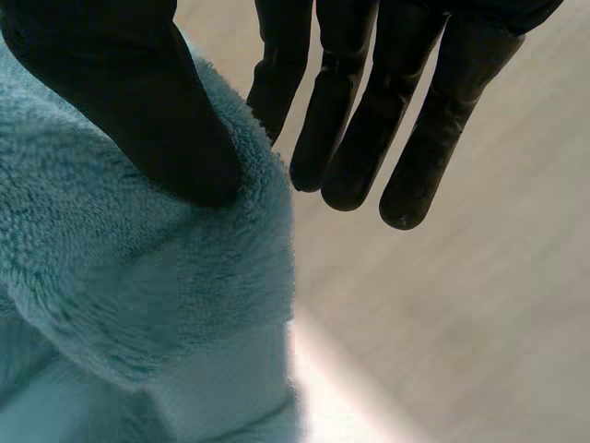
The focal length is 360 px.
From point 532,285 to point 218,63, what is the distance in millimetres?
572

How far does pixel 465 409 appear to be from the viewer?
1.535ft

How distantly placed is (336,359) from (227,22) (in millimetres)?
572

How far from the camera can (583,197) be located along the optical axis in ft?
1.376

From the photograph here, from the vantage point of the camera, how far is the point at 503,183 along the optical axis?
45.1 centimetres

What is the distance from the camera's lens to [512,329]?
0.447m

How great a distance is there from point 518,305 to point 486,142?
207 millimetres

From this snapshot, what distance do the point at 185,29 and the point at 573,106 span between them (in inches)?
23.81

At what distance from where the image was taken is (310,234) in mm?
552

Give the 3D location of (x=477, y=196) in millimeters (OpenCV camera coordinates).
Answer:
(237, -29, 463)

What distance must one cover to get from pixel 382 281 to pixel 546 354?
0.687ft

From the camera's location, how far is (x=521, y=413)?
1.454 ft

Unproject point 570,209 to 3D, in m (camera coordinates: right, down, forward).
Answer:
(0.328, -0.010, 0.424)

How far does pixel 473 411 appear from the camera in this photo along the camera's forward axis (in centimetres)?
46.4

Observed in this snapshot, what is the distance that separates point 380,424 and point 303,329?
0.548 ft

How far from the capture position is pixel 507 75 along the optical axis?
1.476ft

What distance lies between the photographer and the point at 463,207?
469mm

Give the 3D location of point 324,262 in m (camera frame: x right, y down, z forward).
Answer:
(0.049, 0.066, 0.543)
